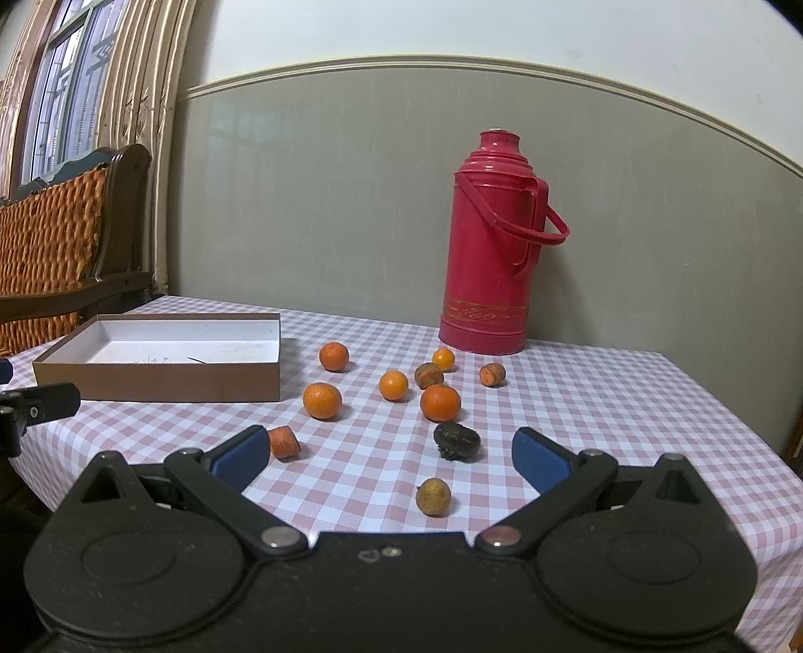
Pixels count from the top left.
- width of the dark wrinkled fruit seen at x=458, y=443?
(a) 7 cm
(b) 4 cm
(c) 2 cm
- b
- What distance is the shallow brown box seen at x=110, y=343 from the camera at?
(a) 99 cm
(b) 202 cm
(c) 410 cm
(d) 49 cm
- d
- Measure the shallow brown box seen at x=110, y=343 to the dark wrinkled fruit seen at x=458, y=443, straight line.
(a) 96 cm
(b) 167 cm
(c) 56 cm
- c
